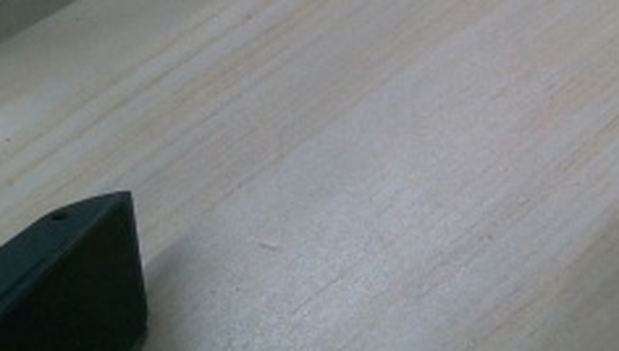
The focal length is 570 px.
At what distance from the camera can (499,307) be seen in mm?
120

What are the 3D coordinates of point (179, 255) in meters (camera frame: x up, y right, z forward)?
(-0.018, -0.029, 0.132)

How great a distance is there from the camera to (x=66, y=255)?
78 mm

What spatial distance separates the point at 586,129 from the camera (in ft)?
0.46

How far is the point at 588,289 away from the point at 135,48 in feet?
0.43

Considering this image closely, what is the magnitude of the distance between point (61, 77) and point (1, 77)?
16mm

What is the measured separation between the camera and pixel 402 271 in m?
0.13

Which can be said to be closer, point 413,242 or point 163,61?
point 413,242

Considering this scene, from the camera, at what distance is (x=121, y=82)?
15.5 centimetres

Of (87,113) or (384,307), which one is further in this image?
(87,113)

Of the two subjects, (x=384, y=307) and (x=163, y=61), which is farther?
(x=163, y=61)

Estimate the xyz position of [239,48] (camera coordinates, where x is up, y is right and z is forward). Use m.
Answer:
(0.035, -0.019, 0.158)

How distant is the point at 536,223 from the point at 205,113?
0.282 feet

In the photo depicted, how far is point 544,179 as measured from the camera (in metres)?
0.13

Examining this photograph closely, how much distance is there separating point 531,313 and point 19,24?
156 millimetres

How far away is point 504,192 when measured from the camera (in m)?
0.13

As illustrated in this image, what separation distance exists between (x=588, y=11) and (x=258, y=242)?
11.3 cm

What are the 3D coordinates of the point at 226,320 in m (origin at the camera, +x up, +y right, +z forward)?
(-0.031, -0.017, 0.124)

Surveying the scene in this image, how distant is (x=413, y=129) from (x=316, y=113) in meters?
0.03

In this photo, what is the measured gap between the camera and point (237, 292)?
12.7cm

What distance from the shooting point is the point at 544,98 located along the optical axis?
14.4 centimetres
